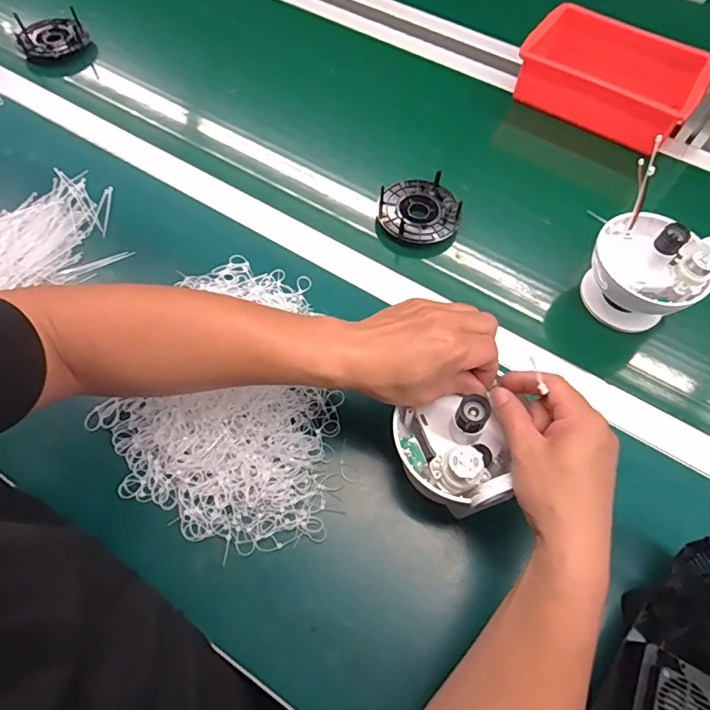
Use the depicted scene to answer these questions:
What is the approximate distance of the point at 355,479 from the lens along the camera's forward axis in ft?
1.45

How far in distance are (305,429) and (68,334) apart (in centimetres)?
20.7

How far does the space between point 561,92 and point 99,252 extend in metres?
0.65

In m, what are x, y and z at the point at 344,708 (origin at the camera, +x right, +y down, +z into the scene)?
(-0.007, 0.260, 0.363)

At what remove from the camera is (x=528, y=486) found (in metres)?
0.32

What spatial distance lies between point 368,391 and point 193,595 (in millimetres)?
220

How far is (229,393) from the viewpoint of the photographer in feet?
1.44

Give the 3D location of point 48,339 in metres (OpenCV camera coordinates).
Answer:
(-0.206, -0.011, 0.330)

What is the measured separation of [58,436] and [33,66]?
613 millimetres

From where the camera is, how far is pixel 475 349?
0.35m

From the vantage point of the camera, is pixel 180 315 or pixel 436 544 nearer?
pixel 180 315

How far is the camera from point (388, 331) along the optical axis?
36.1cm

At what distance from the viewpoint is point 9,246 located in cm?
54.0

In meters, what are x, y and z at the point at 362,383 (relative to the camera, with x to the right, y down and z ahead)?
(0.006, 0.021, 0.357)

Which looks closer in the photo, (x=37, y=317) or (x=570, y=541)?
(x=570, y=541)

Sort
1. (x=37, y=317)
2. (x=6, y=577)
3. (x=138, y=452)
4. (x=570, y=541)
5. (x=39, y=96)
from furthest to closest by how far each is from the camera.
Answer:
(x=39, y=96) → (x=138, y=452) → (x=37, y=317) → (x=570, y=541) → (x=6, y=577)

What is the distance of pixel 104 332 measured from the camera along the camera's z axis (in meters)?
0.34

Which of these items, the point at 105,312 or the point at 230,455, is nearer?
the point at 105,312

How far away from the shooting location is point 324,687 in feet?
1.21

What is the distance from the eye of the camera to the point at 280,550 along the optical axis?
1.349ft

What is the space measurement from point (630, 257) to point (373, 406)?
30.9 centimetres

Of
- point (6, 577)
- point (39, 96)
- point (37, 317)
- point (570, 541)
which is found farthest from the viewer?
point (39, 96)

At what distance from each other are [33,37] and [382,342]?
79.9 cm
